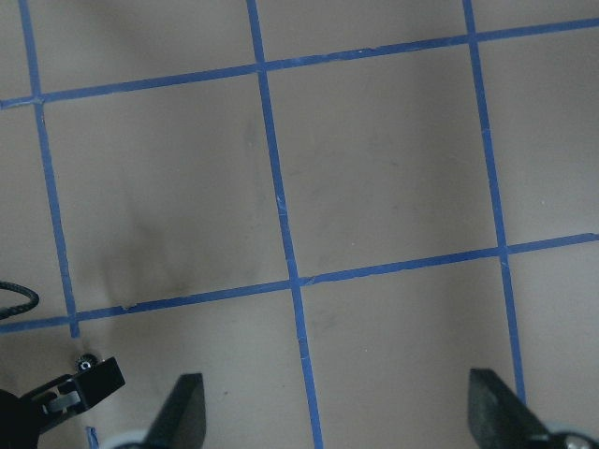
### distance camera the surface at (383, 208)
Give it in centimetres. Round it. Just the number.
48

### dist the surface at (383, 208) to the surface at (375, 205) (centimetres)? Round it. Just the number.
1

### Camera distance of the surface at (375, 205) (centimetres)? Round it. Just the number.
48

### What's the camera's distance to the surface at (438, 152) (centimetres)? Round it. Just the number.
48

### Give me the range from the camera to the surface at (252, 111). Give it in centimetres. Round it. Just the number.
48

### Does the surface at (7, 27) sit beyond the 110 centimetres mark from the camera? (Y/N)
N.

